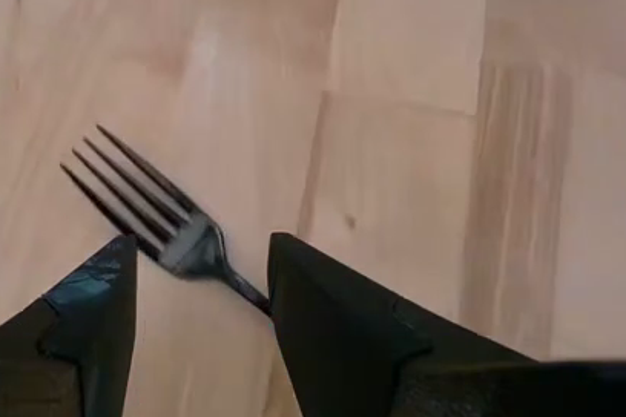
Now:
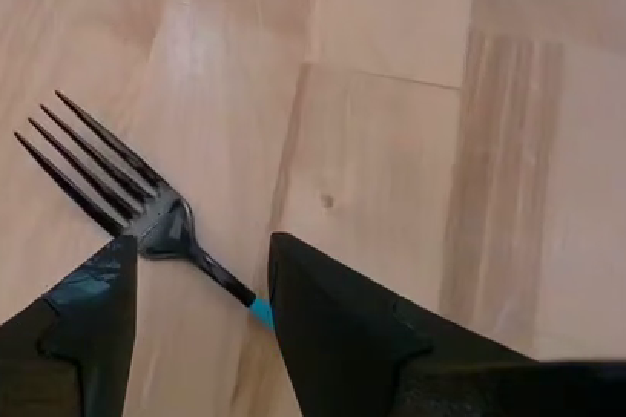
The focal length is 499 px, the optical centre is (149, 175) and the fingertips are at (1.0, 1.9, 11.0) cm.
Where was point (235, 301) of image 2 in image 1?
[263, 318]
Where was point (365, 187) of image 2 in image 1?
[385, 210]
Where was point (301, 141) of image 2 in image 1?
[323, 166]
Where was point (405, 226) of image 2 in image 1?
[424, 245]
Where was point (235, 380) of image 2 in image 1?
[266, 394]
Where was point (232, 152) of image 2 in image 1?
[259, 178]
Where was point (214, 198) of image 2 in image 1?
[243, 221]
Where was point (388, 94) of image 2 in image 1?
[405, 120]
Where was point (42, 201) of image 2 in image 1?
[83, 226]
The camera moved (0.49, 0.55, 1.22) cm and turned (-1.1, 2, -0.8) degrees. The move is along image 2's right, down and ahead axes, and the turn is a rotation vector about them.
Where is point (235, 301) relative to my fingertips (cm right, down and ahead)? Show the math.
In image 1: (263, 318)
Lens distortion: small
With the camera's turn undone = (263, 318) rotated by (1.1, -2, 0.8) degrees = (242, 308)
Parallax in x = 242 - 235 = 7 px, too small to triangulate
Estimated depth ≈ 14.0 cm
Right of the camera = (x - centre x) · depth / focal length = (235 - 149) · 14.0 / 499 = 2.4 cm
Down from the camera = (y - centre y) · depth / focal length = (301 - 175) · 14.0 / 499 = 3.5 cm
Offset = (right, down, depth) - fingertips = (2.4, 3.5, 14.0) - (1.0, 1.9, 11.0) = (1.4, 1.6, 3.0) cm
Between the fingers? no
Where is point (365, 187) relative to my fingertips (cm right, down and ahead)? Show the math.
In image 1: (385, 210)
Lens distortion: small
With the camera's turn undone = (385, 210) rotated by (1.1, -2, 0.8) degrees = (363, 203)
Parallax in y = 203 - 187 = 16 px
Pixels from centre = 203 - 175 = 28 px
Depth = (focal length · move down - pixels from centre · move ahead) / parallax = (499 · 0.55 - 28 · 1.22) / 16 = (274.45 - 34.16) / 16 = 240.29 / 16 = 15.0 cm
Right of the camera = (x - centre x) · depth / focal length = (365 - 149) · 15.0 / 499 = 6.5 cm
Down from the camera = (y - centre y) · depth / focal length = (187 - 175) · 15.0 / 499 = 0.4 cm
Offset = (right, down, depth) - fingertips = (6.5, 0.4, 15.0) - (1.0, 1.9, 11.0) = (5.5, -1.5, 4.0) cm
Between the fingers? no
